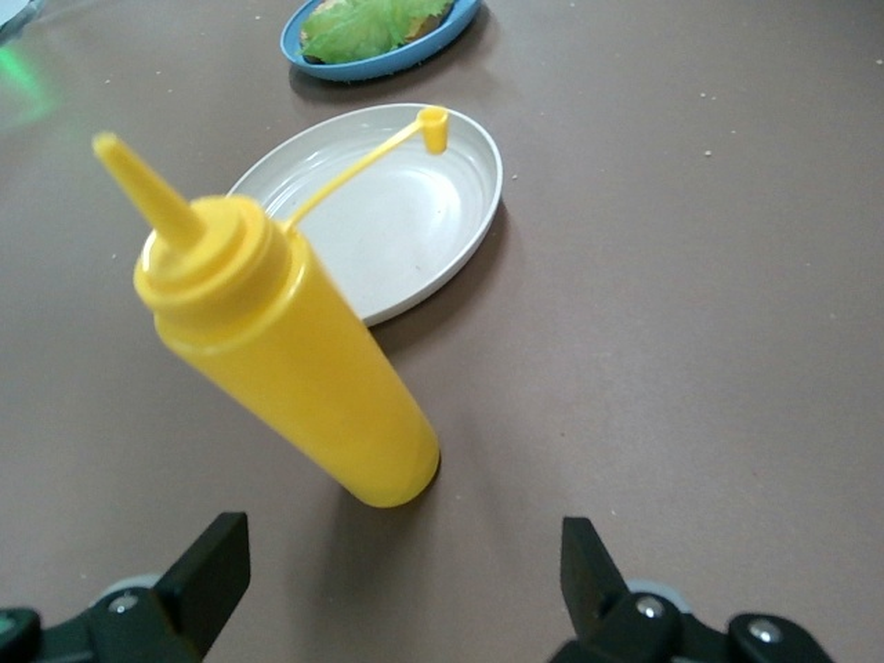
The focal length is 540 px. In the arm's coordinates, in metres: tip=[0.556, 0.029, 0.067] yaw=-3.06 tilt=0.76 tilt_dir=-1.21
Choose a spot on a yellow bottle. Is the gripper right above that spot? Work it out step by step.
Yellow bottle: at (241, 296)
Going straight down, the gripper lands at: (462, 570)
Offset right in the picture: about -0.019 m
Offset up in the picture: about 0.037 m
Picture right, in the arm's axes = (cos(yaw), sin(yaw)) = (cos(-3.06), sin(-3.06)) = (-0.997, -0.082)
Picture up, in the arm's axes = (-sin(yaw), cos(yaw)) = (0.082, -0.997)
Move = offset right * picture right + offset up * picture up = -0.019 * (-0.997, -0.082) + 0.037 * (0.082, -0.997) = (0.022, -0.035) m
Goal = tip + move = (0.556, 0.029) + (0.022, -0.035) = (0.578, -0.006) m
Length of the move = sqrt(0.022^2 + (-0.035)^2) = 0.041 m
Lined up (within 0.02 m)? 0.041 >= 0.02, so no
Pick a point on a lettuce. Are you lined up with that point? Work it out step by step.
Lettuce: at (351, 31)
Going straight down, the gripper lands at: (462, 570)
Offset right in the picture: about -0.074 m
Offset up in the picture: about 0.429 m
Picture right, in the arm's axes = (cos(yaw), sin(yaw)) = (cos(-3.06), sin(-3.06)) = (-0.997, -0.082)
Picture up, in the arm's axes = (-sin(yaw), cos(yaw)) = (0.082, -0.997)
Move = offset right * picture right + offset up * picture up = -0.074 * (-0.997, -0.082) + 0.429 * (0.082, -0.997) = (0.109, -0.422) m
Goal = tip + move = (0.556, 0.029) + (0.109, -0.422) = (0.665, -0.393) m
Length of the move = sqrt(0.109^2 + (-0.422)^2) = 0.436 m
Lined up (within 0.02 m)? 0.436 >= 0.02, so no
